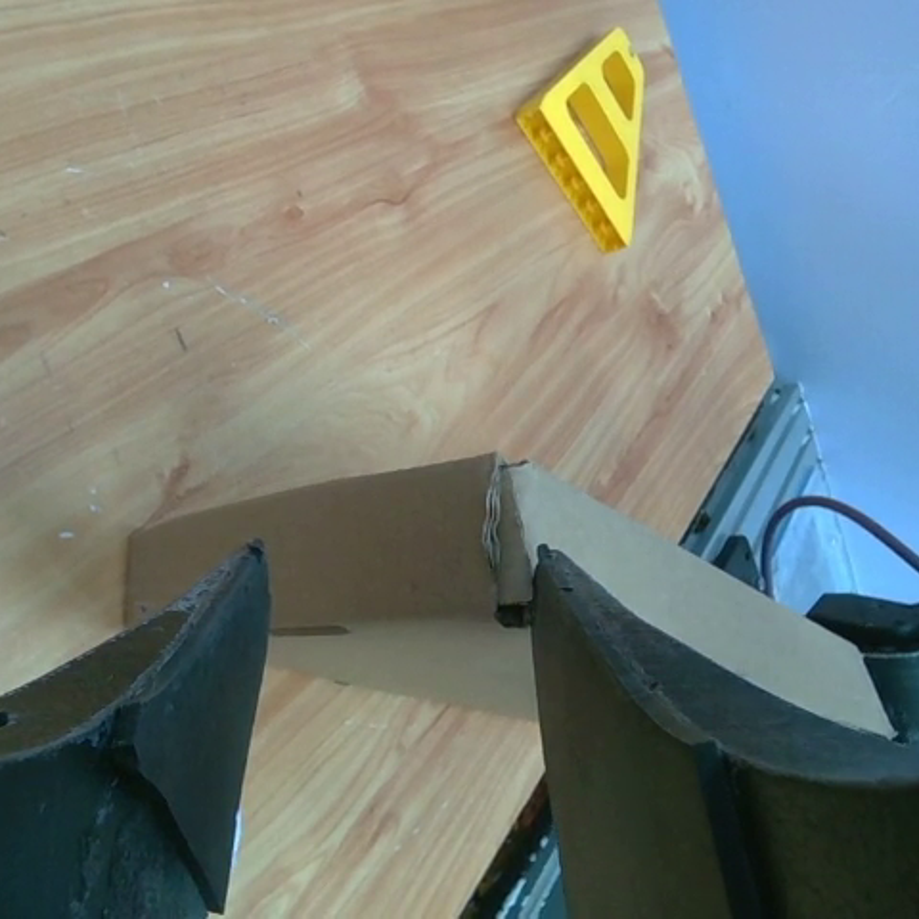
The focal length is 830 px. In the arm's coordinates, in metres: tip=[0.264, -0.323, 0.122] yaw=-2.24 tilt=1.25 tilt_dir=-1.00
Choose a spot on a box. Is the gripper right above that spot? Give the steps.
Box: at (399, 546)
Going straight down, the gripper lands at: (103, 590)
Offset right in the image ≈ 0.021 m
Offset up in the image ≈ 0.008 m
Image right, in the arm's axes = (cos(yaw), sin(yaw)) = (cos(-2.24), sin(-2.24)) = (-0.620, -0.784)
Image up, in the arm's axes = (-sin(yaw), cos(yaw)) = (0.784, -0.620)
Move = offset right × image right + offset up × image up = 0.021 × (-0.620, -0.784) + 0.008 × (0.784, -0.620) = (-0.007, -0.021) m
New position = tip + move = (0.264, -0.323) + (-0.007, -0.021) = (0.257, -0.344) m
Length of the move = √((-0.007)² + (-0.021)²) = 0.022 m
Lined up (within 0.02 m)? 0.022 ≥ 0.02, so no
